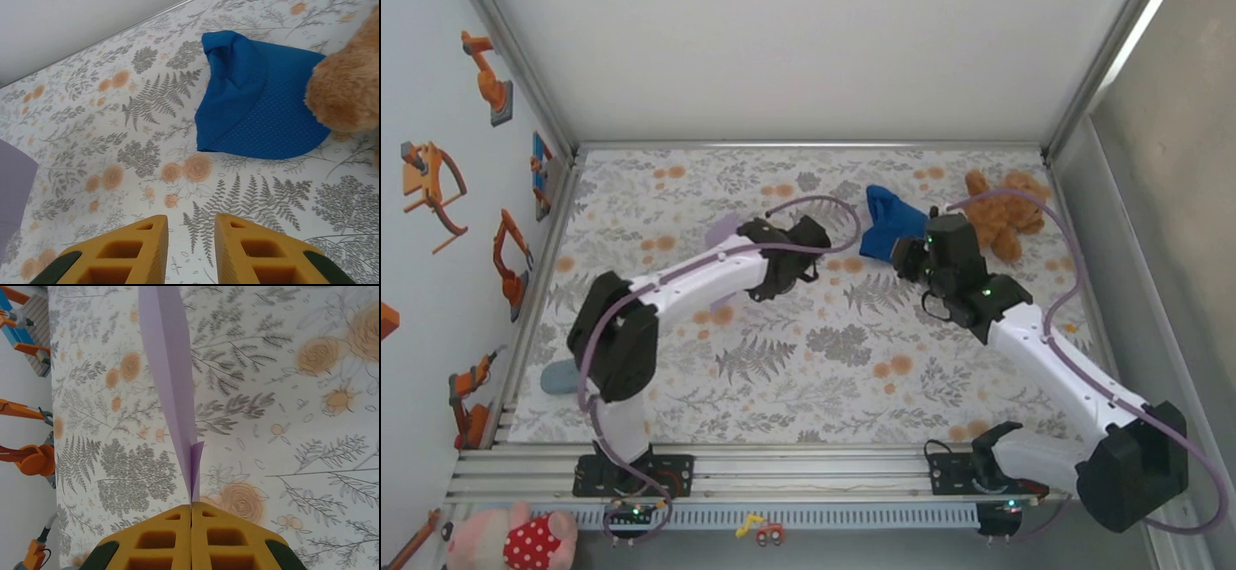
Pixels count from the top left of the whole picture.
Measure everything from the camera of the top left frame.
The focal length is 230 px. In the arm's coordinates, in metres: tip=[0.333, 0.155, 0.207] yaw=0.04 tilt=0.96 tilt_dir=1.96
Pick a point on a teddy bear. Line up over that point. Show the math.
Teddy bear: pixel (349, 83)
Spot straight below the gripper: (268, 237)
Error right in the image ≈ 0.088 m
Error up in the image ≈ 0.099 m
Image right, in the arm's axes = (cos(yaw), sin(yaw)) = (cos(0.04), sin(0.04)) = (0.999, 0.040)
Image up, in the arm's axes = (-sin(yaw), cos(yaw)) = (-0.040, 0.999)
Move = error right · image right + error up · image up = 0.088 · (0.999, 0.040) + 0.099 · (-0.040, 0.999) = (0.084, 0.102) m
New position = tip + move = (0.333, 0.155) + (0.084, 0.102) = (0.417, 0.257) m
Length of the move = √(0.084² + 0.102²) = 0.132 m
Lined up before the move (within 0.02 m)? 0.132 ≥ 0.02, so no
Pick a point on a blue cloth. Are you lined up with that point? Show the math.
Blue cloth: pixel (259, 106)
Spot straight below the gripper: (268, 237)
Error right in the image ≈ 0.017 m, ignoring height (the point only appears left of the landing spot because of the viewpoint)
Error up in the image ≈ 0.133 m
Image right, in the arm's axes = (cos(yaw), sin(yaw)) = (cos(0.04), sin(0.04)) = (0.999, 0.040)
Image up, in the arm's axes = (-sin(yaw), cos(yaw)) = (-0.040, 0.999)
Move = error right · image right + error up · image up = 0.017 · (0.999, 0.040) + 0.133 · (-0.040, 0.999) = (0.012, 0.134) m
New position = tip + move = (0.333, 0.155) + (0.012, 0.134) = (0.345, 0.289) m
Length of the move = √(0.012² + 0.134²) = 0.135 m
Lined up (within 0.02 m)? 0.135 ≥ 0.02, so no
